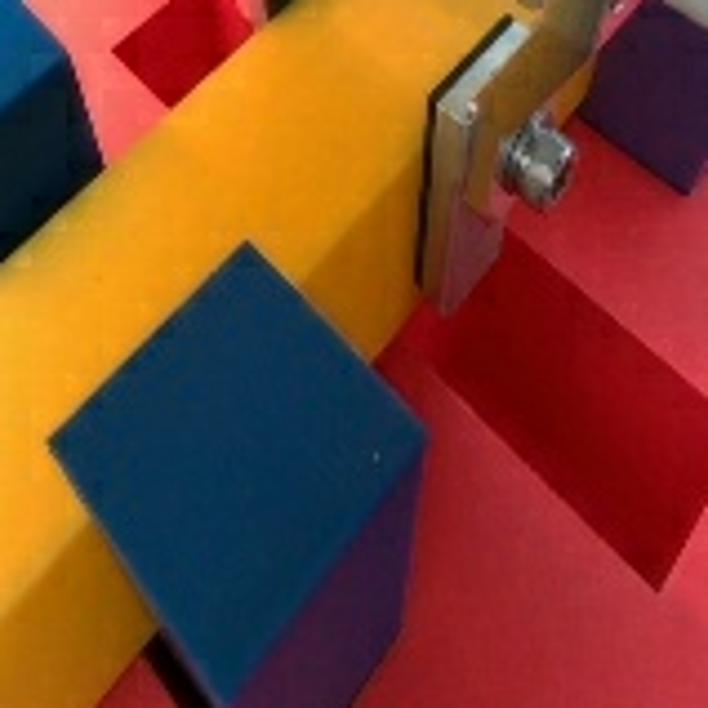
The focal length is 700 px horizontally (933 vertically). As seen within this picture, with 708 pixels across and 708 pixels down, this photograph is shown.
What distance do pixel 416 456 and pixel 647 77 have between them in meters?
0.112

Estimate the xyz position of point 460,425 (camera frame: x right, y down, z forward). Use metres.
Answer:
(0.021, 0.011, 0.138)

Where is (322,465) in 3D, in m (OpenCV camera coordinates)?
(-0.003, 0.009, 0.075)

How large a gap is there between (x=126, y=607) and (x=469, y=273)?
7.6 cm

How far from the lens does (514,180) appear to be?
110 mm

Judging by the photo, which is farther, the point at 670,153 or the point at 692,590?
the point at 670,153

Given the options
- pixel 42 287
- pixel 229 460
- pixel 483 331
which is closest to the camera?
pixel 229 460

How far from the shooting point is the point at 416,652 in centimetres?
12.0

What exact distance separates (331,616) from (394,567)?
15 millimetres

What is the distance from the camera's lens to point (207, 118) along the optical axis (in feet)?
0.388

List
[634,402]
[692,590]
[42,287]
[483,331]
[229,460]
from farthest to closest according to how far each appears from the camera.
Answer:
[483,331] → [634,402] → [692,590] → [42,287] → [229,460]

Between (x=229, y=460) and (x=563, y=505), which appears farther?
(x=563, y=505)

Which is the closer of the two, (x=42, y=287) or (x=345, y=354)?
(x=345, y=354)

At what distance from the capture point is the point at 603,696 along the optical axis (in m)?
0.117

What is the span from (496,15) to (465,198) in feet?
0.101

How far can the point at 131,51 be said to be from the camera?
0.191m

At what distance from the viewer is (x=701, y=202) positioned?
6.40 inches

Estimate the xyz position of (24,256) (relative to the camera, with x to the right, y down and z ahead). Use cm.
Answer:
(-5.1, -1.1, 10.5)

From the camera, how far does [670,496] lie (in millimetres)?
163

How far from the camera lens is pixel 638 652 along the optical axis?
0.395 ft

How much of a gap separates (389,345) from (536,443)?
6.2 centimetres

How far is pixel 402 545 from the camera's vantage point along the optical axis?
0.299 ft

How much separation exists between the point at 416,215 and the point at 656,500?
0.087 meters
